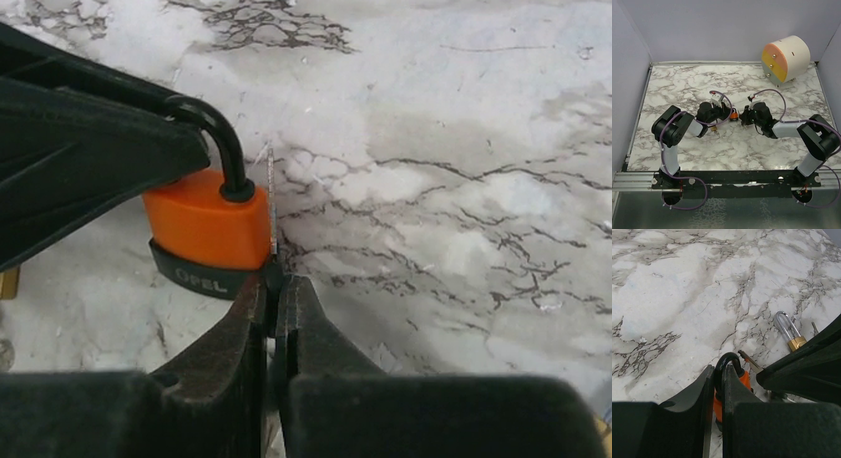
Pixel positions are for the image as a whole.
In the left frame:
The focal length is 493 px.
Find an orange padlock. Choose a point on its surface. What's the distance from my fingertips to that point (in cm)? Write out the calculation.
Where the fingertips would meet: pixel (279, 285), depth ~ 14.9 cm
Orange padlock: pixel (208, 223), depth ~ 15.2 cm
Ahead = object depth - fingertip depth = 15.2 - 14.9 = 0.3 cm
Right of the fingertips ~ -2.2 cm
Down from the fingertips ~ -1.9 cm
Distance = sqrt(ahead**2 + right**2 + down**2) = sqrt(0.3**2 + (-2.2)**2 + (-1.9)**2) = 2.9 cm
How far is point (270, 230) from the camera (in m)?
0.170
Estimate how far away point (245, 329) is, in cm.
10.0
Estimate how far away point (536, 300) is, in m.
0.156
